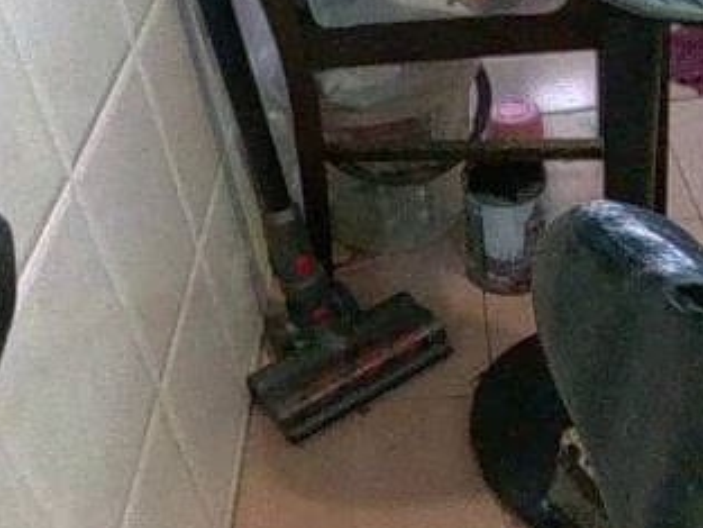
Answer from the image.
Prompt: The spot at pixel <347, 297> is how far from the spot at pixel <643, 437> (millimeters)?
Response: Roughly 971 mm

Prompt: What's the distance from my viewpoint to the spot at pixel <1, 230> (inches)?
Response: Roughly 3.9 in

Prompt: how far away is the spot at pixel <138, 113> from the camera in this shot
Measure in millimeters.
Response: Roughly 719 mm

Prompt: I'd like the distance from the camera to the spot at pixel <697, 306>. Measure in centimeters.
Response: Roughly 7.8 cm

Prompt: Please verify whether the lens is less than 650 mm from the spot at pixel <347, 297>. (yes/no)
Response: No

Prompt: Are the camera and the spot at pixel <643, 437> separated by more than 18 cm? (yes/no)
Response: No

